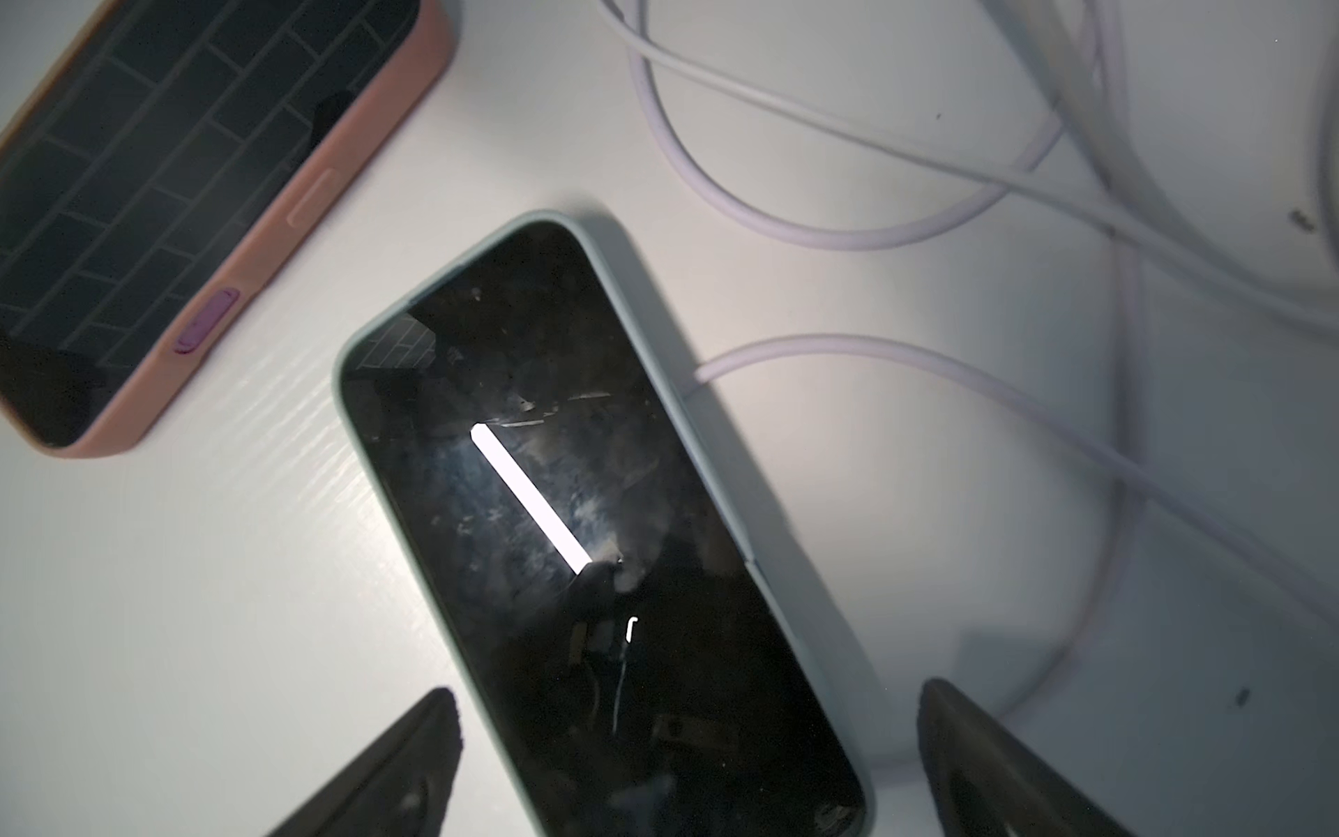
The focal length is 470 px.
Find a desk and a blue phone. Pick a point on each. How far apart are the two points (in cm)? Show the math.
Desk: pixel (217, 615), depth ≈ 12.6 cm
Blue phone: pixel (565, 472), depth ≈ 10.9 cm
Gap in the image plane ≈ 10.5 cm
Depth gap = 12.6 − 10.9 = 1.7 cm
Straight-line distance = √(gap in the image plane² + depth gap²) = √(10.5² + 1.7²) = 10.6 cm
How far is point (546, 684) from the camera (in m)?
0.106
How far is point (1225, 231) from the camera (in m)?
0.110
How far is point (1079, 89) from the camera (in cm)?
11.4
